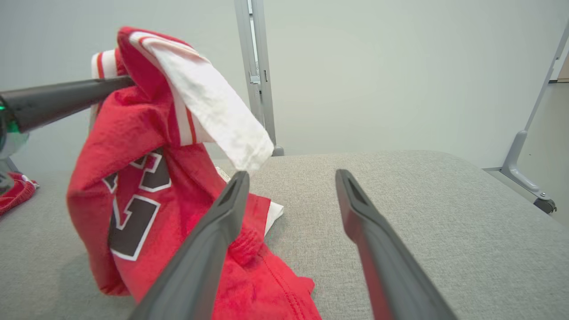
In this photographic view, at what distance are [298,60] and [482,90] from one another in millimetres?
601

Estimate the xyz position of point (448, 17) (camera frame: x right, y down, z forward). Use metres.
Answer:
(0.447, -0.388, 0.579)

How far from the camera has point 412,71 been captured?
0.651 m

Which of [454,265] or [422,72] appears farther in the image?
[422,72]

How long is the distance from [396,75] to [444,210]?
50.1 cm

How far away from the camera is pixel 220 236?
75 mm

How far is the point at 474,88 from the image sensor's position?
68.0 cm

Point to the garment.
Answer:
(134,186)

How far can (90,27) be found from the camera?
0.538 metres

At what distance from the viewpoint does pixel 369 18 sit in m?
0.575

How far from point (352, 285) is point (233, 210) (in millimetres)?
179

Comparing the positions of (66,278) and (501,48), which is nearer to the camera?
(66,278)

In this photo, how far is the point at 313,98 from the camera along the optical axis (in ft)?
2.241

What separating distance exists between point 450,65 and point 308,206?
2.213 feet

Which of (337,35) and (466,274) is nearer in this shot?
(466,274)

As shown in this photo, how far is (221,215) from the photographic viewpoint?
0.079 m

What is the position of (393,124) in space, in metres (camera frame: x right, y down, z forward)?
(0.365, -0.116, 0.735)

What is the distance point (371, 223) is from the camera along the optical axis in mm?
78
